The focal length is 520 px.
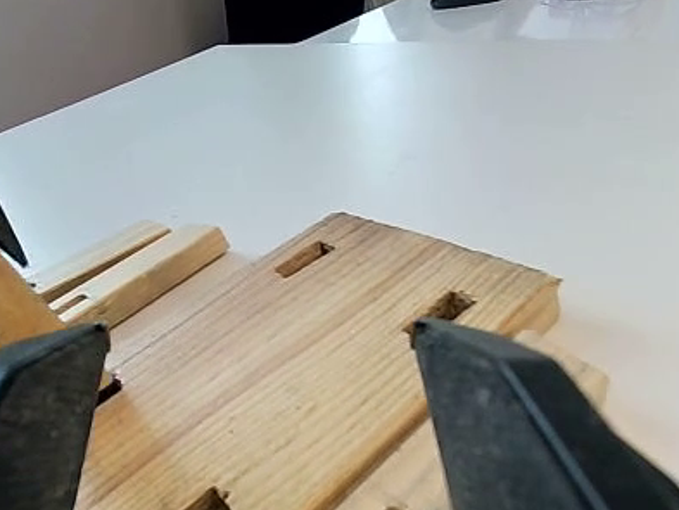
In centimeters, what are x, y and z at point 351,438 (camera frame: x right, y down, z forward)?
(0.4, 6.1, 17.0)

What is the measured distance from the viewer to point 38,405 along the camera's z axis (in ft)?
0.227

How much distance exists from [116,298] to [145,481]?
0.475ft

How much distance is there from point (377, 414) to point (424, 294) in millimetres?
66

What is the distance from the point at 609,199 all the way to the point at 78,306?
0.984ft

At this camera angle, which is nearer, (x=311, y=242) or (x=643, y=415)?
(x=643, y=415)

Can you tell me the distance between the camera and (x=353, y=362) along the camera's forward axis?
0.200m

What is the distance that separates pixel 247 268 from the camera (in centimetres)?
26.6

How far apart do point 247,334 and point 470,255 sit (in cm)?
10.6

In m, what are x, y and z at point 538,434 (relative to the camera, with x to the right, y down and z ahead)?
(0.023, 0.021, 0.063)

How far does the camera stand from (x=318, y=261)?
262mm

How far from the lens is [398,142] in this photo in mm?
432

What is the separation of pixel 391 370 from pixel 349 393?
0.018m

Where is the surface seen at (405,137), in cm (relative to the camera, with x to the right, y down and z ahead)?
(5.1, -9.3, 43.9)

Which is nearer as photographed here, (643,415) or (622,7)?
(643,415)

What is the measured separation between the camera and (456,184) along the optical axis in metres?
0.359

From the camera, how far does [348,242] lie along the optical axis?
0.271 meters

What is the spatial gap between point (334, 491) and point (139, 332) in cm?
13.1

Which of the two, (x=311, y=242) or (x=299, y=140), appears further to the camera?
(x=299, y=140)

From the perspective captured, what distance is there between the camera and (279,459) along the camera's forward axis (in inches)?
6.53

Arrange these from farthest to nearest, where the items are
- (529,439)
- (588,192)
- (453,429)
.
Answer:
(588,192) > (453,429) > (529,439)

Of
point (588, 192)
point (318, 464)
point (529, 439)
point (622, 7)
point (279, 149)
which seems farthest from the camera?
point (622, 7)

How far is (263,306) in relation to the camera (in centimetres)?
23.8
